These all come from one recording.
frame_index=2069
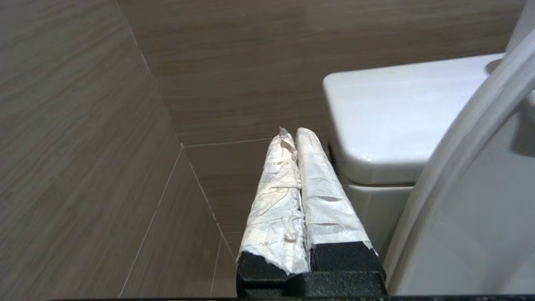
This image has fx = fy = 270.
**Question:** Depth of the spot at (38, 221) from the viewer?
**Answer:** 245 millimeters.

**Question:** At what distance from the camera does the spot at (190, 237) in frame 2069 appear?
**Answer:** 603 millimeters.

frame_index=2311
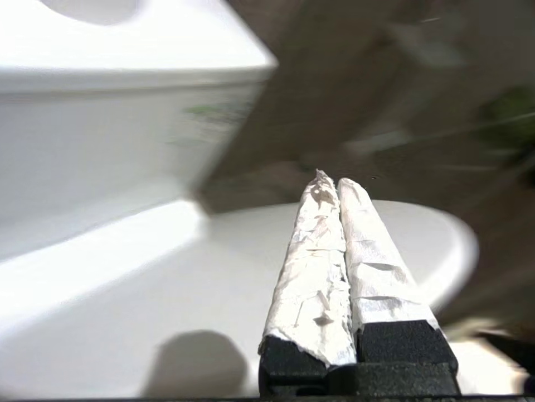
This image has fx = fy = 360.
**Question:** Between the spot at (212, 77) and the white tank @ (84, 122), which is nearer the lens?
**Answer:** The white tank @ (84, 122).

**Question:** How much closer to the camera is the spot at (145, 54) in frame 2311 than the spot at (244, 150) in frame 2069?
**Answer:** 267 millimeters.

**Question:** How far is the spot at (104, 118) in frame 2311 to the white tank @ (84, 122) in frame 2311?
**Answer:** 21 millimeters.

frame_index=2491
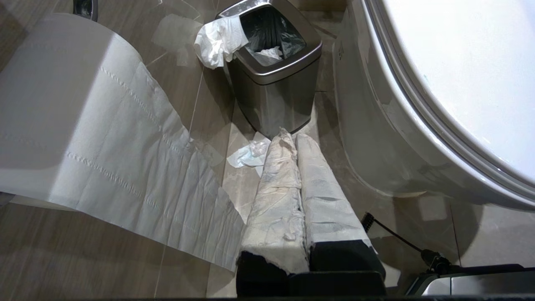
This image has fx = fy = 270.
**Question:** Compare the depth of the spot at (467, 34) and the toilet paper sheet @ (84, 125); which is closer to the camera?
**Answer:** The toilet paper sheet @ (84, 125).

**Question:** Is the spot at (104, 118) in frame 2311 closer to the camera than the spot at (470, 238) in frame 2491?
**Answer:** Yes.

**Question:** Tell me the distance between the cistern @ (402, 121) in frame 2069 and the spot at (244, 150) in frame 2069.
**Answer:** 421 millimeters.

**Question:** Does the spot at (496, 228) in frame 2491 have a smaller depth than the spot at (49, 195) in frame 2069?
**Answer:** No.

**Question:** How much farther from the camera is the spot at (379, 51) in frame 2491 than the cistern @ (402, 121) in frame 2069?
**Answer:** 111 millimeters.

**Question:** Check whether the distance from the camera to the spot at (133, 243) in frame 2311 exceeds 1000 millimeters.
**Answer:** No.

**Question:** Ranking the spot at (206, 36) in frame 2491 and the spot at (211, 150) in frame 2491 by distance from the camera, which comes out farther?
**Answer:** The spot at (211, 150) in frame 2491.

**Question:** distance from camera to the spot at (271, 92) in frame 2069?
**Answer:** 560 millimeters.

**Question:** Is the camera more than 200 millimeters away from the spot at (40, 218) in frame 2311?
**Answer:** Yes.

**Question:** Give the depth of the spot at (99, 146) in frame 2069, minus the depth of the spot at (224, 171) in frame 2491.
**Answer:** -416 millimeters.

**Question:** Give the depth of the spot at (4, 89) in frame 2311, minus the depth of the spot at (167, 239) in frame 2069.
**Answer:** -200 millimeters.

